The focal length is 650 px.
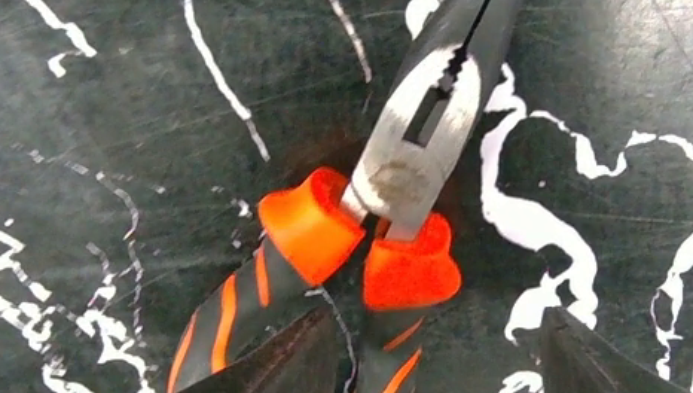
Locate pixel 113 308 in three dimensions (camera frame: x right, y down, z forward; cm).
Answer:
(-6.0, 3.0, 17.8)

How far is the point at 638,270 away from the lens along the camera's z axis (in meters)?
0.144

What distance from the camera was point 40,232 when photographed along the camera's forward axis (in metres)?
0.167

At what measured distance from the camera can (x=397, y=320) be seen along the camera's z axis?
0.142m

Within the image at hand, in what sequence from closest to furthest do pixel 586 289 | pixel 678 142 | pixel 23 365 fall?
pixel 678 142
pixel 586 289
pixel 23 365

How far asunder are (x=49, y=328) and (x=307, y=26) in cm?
11.7

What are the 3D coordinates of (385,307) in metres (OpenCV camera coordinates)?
(0.009, 0.024, 0.139)

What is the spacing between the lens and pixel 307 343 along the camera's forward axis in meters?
0.120

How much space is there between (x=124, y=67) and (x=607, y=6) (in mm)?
95

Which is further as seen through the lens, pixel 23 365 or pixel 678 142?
pixel 23 365

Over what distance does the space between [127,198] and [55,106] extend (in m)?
0.024

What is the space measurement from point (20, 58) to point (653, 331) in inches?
6.14

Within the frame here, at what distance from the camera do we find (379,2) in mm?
122

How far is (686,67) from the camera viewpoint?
11.7 cm

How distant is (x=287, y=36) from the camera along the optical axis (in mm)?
128

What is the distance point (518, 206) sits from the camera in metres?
0.140

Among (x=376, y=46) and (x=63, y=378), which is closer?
(x=376, y=46)

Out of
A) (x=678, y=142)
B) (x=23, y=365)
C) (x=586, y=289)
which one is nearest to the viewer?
(x=678, y=142)

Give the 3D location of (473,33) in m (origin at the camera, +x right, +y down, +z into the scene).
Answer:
(0.022, -0.028, 0.110)

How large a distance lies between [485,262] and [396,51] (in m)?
0.055

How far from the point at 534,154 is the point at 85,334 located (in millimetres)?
131

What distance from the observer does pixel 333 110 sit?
135mm
